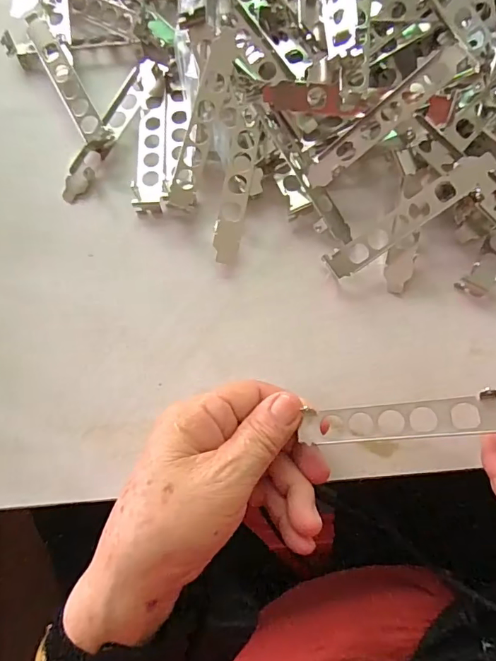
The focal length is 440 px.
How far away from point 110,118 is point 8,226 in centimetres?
10.8

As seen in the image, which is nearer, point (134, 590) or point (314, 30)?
point (134, 590)

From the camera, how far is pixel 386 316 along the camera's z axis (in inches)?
11.64

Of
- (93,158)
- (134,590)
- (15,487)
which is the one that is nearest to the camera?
(134,590)

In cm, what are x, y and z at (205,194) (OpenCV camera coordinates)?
(-3.0, -9.5, 30.8)

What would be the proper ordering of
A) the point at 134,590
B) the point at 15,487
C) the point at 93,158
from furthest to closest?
1. the point at 93,158
2. the point at 15,487
3. the point at 134,590

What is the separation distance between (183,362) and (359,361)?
11.7cm

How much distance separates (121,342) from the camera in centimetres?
29.9

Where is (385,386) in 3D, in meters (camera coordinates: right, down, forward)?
(0.089, 0.036, 0.285)

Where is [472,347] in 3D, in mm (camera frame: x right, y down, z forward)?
(148, 11, 291)

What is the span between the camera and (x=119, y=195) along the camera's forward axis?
1.042 ft

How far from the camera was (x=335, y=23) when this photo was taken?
0.280 metres

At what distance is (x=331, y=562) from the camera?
46.6 cm

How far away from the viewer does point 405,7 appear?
11.62 inches

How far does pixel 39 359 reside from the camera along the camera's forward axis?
0.299 m

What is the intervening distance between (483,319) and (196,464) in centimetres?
21.1

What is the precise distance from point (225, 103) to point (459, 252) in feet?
0.613

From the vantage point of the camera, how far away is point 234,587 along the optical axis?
1.460 ft

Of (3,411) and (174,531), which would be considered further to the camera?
(3,411)

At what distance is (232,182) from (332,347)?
0.428ft

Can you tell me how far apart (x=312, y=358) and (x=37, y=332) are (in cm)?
18.7

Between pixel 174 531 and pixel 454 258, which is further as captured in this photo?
pixel 454 258

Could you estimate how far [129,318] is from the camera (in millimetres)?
302
